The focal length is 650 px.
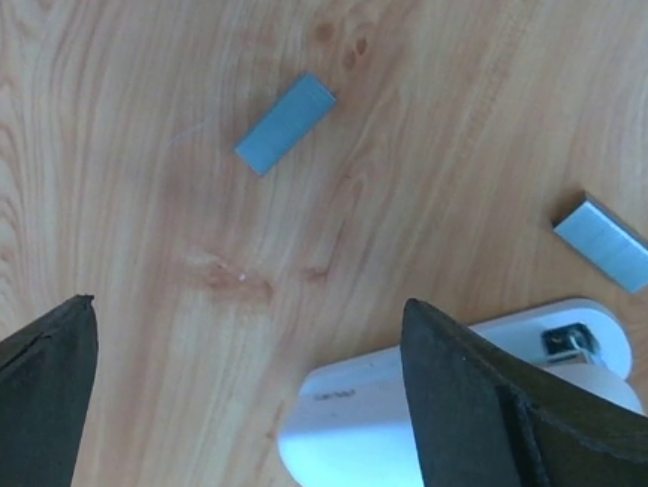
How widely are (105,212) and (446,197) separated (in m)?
0.120

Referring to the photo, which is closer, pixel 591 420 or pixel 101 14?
pixel 591 420

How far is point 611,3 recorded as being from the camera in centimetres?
16.7

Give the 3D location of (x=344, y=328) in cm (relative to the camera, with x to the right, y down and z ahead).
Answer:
(0.6, 2.9, 22.6)

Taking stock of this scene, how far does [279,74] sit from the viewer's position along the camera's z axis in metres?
0.193

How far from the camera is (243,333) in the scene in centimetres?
23.7

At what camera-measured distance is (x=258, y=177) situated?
0.209 m

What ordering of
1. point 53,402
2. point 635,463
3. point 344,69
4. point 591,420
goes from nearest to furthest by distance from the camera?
point 635,463
point 591,420
point 53,402
point 344,69

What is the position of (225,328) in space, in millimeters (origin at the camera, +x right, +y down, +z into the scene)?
(-37, 32, 238)

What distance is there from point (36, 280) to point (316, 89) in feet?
0.467

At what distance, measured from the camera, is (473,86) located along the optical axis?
18.2 cm

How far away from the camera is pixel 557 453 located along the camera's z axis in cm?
7.9

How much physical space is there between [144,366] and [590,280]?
0.543 feet

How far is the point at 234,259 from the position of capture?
22.4 cm

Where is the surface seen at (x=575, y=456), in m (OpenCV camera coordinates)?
(0.028, 0.024, 0.075)

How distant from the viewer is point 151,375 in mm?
257

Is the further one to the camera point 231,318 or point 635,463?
point 231,318

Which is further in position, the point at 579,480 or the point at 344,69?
the point at 344,69

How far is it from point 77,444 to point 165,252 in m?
0.109

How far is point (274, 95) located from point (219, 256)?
0.202 ft

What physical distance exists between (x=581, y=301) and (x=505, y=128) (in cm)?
5.6

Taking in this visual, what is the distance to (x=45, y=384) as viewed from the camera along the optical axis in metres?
0.107

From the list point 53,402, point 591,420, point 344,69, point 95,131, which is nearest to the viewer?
point 591,420
